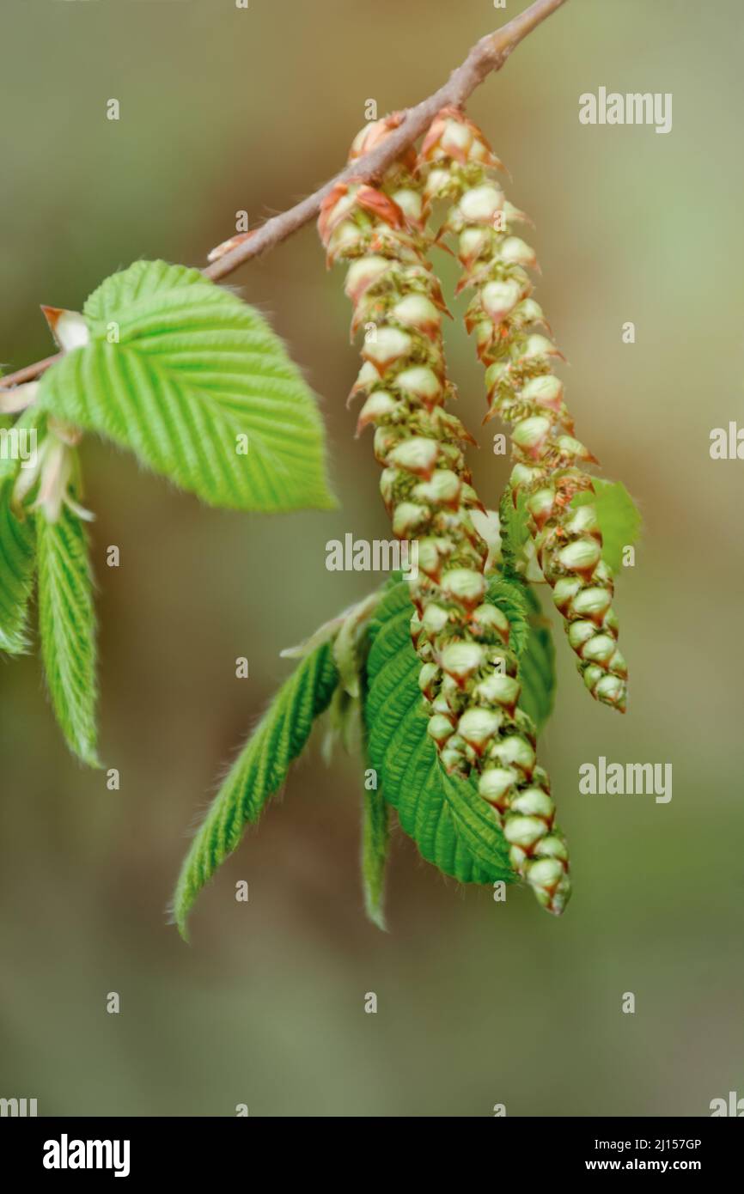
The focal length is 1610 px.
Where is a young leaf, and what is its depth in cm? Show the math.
Location: (417, 763)
Endpoints: (372, 620), (469, 880)
Size in pixels = sqrt((469 - 372)^2 + (880 - 620)^2) = 278 px
Real size ≈ 1.8 cm
Distance = focal length * real size / size in pixels = 1610 * 1.8 / 278 = 10.4 cm
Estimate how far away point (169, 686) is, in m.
0.14
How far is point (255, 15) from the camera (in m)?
0.12
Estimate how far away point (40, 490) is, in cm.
9.1
